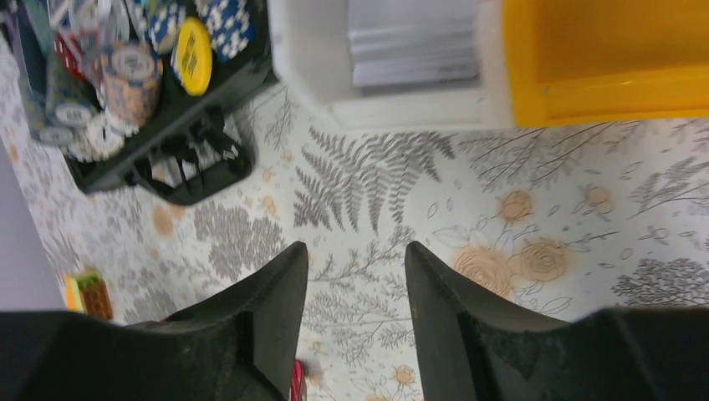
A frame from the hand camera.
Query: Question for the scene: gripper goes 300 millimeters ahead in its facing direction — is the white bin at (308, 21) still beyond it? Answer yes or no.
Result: no
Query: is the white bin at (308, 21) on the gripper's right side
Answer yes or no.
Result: no
